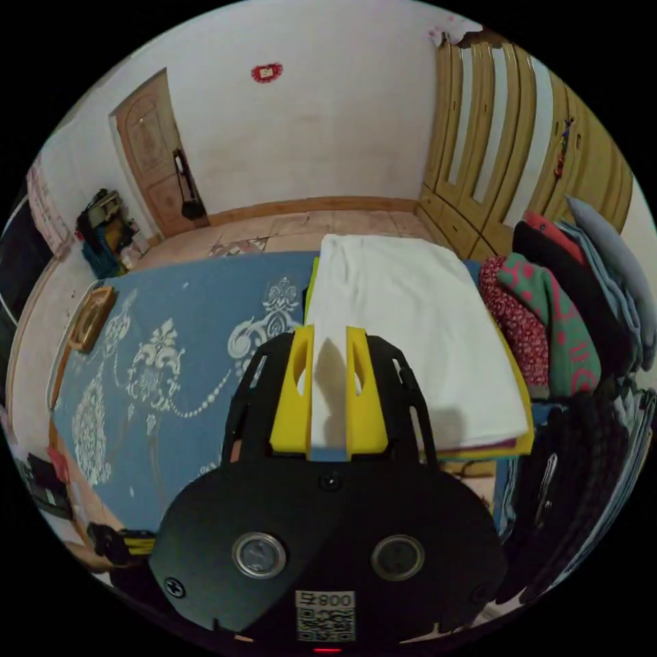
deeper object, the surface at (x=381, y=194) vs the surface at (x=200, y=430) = the surface at (x=381, y=194)
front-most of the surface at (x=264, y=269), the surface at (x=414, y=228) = the surface at (x=264, y=269)
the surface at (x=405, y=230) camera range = 6.5 ft
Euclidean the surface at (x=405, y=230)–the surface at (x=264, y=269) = 6.6 ft
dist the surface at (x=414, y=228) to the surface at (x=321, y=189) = 4.1 ft
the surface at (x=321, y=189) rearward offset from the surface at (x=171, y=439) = 5.4 ft
